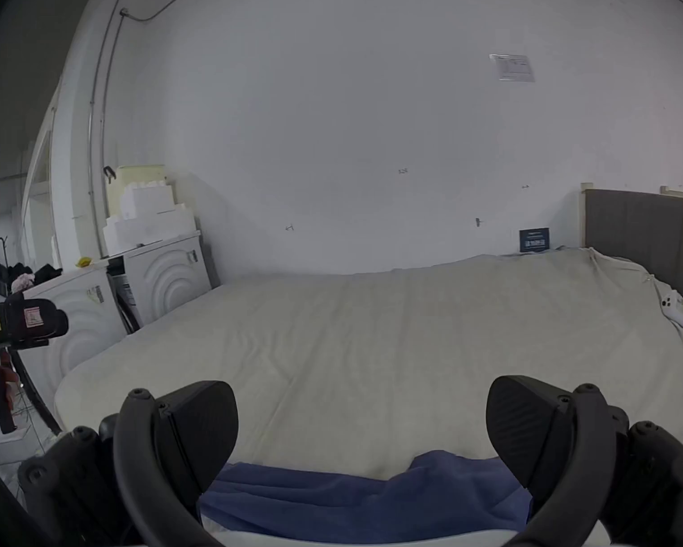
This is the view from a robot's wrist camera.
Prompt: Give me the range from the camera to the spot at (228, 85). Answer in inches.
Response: ~47.9in

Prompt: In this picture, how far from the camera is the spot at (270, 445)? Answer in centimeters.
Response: ~36.4cm

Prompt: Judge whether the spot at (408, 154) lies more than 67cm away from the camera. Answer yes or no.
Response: yes

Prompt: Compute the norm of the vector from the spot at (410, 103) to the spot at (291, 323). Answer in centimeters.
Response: ~111.7cm

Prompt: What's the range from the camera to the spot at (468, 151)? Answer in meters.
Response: ~1.018m

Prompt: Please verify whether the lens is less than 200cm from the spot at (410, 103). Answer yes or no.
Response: yes

